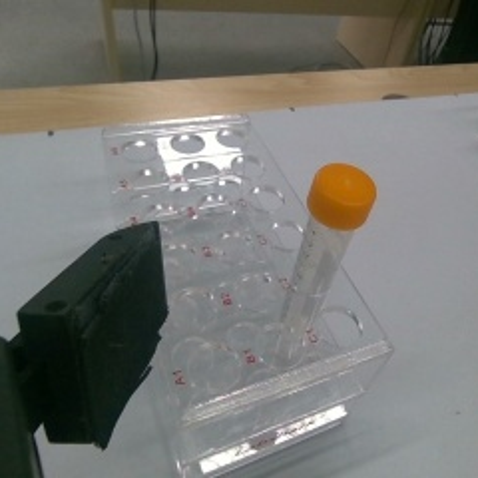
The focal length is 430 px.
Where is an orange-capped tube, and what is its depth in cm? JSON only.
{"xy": [341, 194], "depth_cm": 13.4}
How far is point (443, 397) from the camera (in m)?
0.225
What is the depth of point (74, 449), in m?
0.181
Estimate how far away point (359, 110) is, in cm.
41.4
